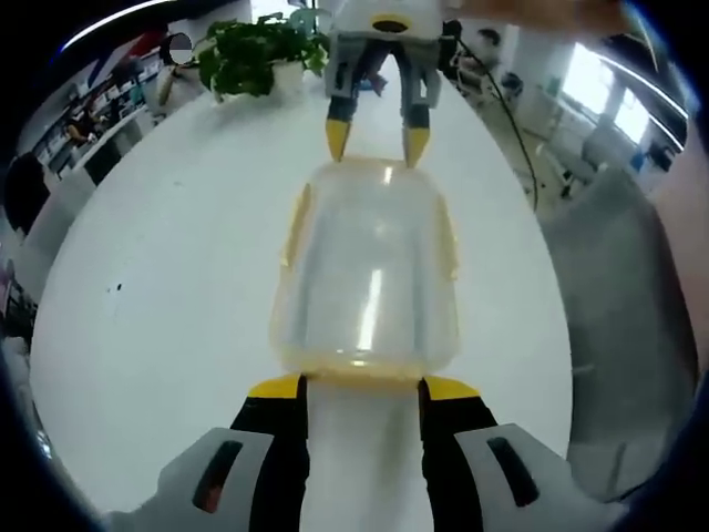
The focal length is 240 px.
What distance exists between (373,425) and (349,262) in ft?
0.491

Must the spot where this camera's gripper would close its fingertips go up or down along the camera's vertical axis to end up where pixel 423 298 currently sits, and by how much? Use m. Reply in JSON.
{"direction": "up", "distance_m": 0.021}

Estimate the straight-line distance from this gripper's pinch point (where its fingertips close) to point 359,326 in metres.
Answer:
0.064

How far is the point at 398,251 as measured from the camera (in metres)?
0.232

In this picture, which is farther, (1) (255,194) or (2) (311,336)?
(1) (255,194)

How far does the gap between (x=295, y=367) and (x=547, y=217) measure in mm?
395

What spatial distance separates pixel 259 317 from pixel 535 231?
0.369 metres

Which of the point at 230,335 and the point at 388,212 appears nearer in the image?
the point at 230,335

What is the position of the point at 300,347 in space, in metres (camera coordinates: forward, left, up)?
(0.185, 0.051, -0.068)

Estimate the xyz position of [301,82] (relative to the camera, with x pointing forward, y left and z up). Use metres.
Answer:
(0.454, 0.153, 0.469)

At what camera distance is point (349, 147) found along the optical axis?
0.350 meters

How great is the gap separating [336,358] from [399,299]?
74 mm

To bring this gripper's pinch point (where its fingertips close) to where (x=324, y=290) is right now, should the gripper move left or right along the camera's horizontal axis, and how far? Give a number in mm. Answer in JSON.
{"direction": "left", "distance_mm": 32}

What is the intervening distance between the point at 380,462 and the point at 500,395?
121 mm

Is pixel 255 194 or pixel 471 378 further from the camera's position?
pixel 255 194

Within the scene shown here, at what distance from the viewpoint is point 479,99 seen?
2.483 metres

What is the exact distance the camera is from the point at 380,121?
415 millimetres

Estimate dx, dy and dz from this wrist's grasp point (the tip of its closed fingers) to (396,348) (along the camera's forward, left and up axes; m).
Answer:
(0.054, -0.030, -0.015)

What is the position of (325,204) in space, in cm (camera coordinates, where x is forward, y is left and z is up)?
(26.9, 4.3, 7.3)

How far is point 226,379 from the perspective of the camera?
0.166 metres

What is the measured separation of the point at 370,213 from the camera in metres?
0.261

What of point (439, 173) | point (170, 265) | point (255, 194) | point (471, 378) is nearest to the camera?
point (471, 378)

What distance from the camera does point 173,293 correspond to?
0.205m

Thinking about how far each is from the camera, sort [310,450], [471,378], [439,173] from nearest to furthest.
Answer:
1. [310,450]
2. [471,378]
3. [439,173]

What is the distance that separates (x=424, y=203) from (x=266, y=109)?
49.7cm

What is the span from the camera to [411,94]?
0.562 feet

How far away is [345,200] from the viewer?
0.901ft
